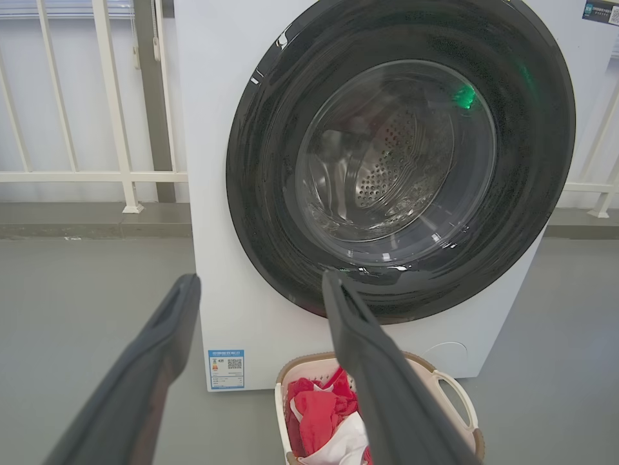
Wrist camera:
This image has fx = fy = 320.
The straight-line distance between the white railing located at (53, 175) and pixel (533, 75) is 132.4 centimeters.
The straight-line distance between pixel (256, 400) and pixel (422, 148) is 53.6 centimeters.
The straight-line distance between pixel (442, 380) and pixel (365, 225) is 31.5 centimeters.
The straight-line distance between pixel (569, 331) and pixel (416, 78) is 84.9 centimeters.
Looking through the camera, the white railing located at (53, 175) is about 102.1 centimeters away.
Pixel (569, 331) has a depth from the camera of 89.9 centimeters.
